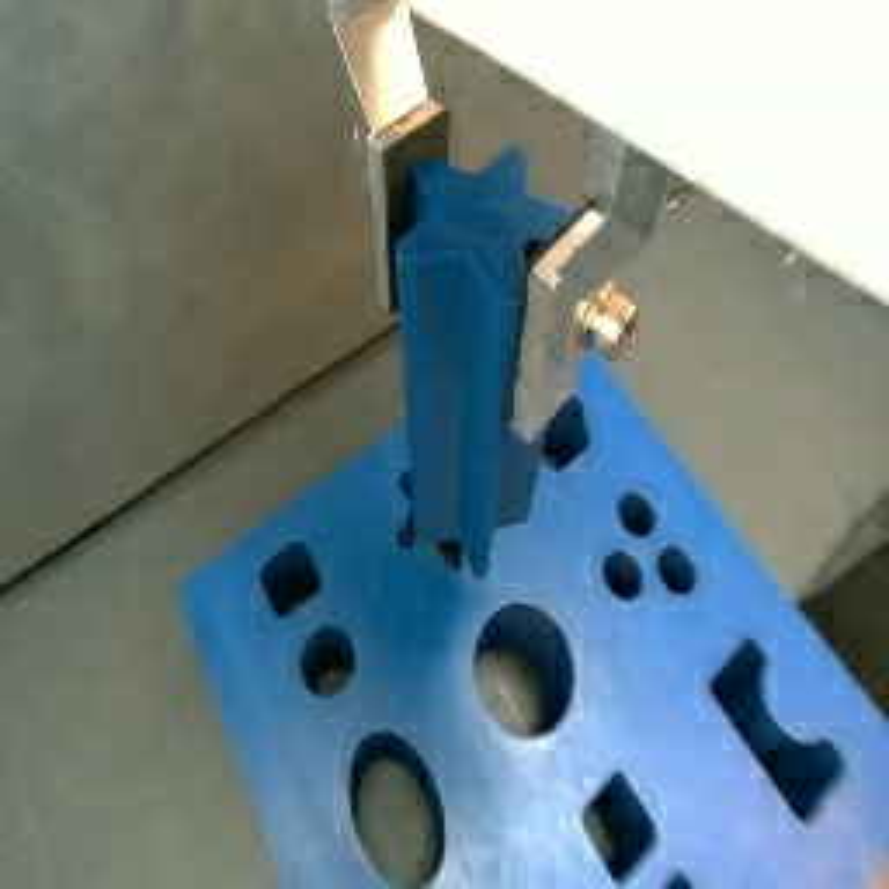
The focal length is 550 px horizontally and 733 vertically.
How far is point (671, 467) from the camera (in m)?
0.281
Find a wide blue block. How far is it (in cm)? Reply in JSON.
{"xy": [682, 682], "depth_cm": 23.5}
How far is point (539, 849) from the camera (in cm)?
20.6
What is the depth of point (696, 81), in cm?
7.0
